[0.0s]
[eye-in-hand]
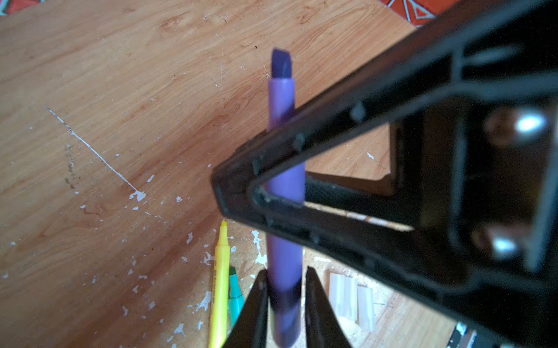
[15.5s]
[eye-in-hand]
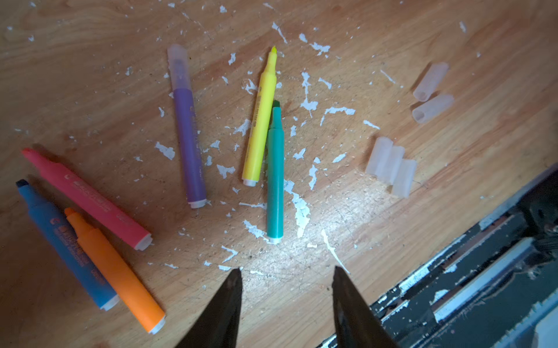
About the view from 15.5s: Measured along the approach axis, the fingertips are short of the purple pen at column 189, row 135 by 10.6 centimeters.
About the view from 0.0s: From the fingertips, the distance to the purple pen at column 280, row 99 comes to 7.8 centimeters.
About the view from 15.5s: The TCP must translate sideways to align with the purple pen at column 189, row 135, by 8.1 centimeters to the left.
